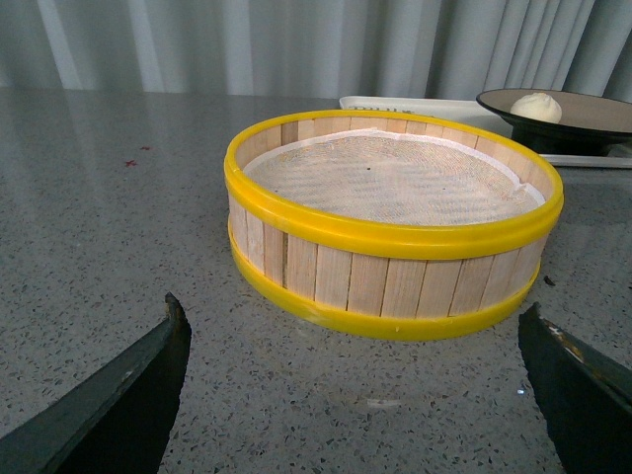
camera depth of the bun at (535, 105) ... 46.5 cm
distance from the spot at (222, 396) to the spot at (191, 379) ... 1.8 cm
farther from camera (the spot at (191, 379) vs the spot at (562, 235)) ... the spot at (562, 235)
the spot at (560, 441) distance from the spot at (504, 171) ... 25.9 cm
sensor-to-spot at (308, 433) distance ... 16.1 cm
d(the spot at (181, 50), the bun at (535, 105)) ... 55.9 cm
